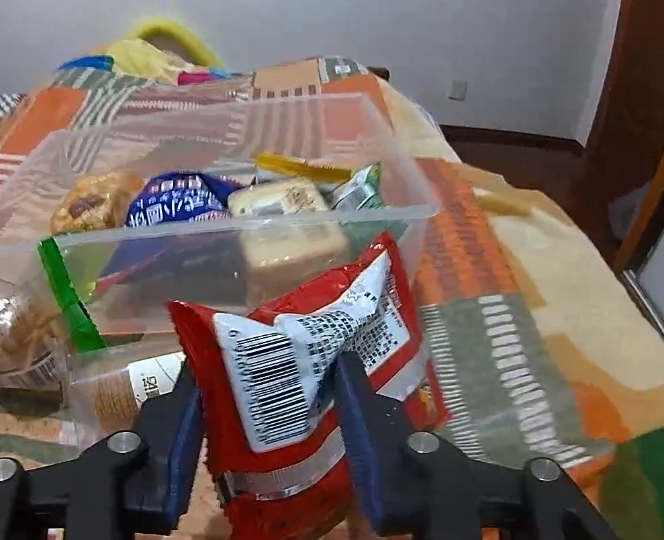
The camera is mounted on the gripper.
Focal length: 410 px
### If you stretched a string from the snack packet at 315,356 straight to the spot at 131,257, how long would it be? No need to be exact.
Straight-line distance, the snack packet at 315,356 to the spot at 131,257: 110 mm.

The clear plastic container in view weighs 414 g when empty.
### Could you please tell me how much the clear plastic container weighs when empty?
The clear plastic container weighs 414 g when empty.

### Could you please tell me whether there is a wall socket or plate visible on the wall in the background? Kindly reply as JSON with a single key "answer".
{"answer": "yes"}

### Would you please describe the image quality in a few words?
Slightly soft, with some blur.

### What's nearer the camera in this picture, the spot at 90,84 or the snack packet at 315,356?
Looking at the spot at 90,84 and the snack packet at 315,356, the camera sits closer to the snack packet at 315,356.

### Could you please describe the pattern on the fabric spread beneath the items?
The fabric has a patchwork-like pattern of orange, grey-green and cream blocks with pale striped markings.

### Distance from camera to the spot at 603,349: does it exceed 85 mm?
yes

